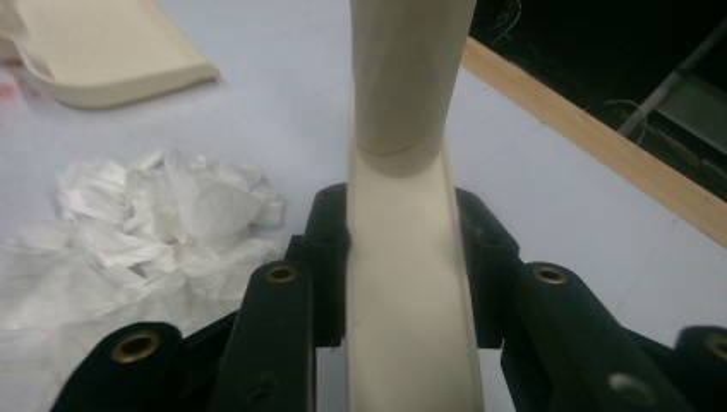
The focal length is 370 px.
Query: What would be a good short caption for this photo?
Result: Gripper holding a cream-coloured tool
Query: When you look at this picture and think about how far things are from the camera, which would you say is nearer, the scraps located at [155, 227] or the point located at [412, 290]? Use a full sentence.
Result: In this photo, of the scraps located at [155, 227] and the point located at [412, 290], the one closer to the camera is the point located at [412, 290].
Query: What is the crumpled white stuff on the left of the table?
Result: Crumpled tissue or paper
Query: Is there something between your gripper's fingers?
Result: Yes, your fingers are on either side of a cream-coloured object.
